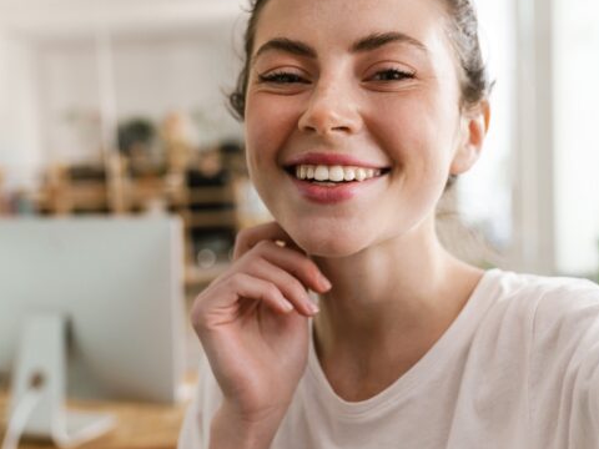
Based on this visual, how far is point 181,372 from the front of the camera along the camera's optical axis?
71.4 inches

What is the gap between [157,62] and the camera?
4.88 metres

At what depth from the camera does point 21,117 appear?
4909 mm

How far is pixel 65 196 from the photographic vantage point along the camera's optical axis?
5.01m

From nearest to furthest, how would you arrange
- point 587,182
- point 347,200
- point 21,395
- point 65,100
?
point 347,200, point 21,395, point 587,182, point 65,100

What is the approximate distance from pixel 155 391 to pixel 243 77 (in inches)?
36.2

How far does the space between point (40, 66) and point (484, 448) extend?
4643 millimetres

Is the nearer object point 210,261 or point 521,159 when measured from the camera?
point 521,159

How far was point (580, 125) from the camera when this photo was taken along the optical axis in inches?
154

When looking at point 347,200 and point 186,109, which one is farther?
point 186,109

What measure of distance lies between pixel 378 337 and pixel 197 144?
14.7ft

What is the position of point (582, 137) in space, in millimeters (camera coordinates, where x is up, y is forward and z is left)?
(469, 3923, -1528)

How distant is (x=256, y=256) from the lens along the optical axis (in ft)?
3.14

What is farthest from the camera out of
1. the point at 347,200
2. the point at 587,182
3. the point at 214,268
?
the point at 214,268

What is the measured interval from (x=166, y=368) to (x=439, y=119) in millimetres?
1079

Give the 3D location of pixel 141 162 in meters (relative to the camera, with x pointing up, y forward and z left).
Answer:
(0.41, 5.01, 1.05)

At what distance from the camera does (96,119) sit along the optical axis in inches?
190

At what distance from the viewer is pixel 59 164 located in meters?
4.88

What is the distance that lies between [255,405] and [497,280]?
1.09 feet

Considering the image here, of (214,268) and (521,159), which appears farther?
(214,268)

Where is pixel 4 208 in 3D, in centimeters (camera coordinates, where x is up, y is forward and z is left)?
(10, 495, 191)

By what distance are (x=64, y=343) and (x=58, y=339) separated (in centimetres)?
4

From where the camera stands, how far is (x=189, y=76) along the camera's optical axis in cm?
502
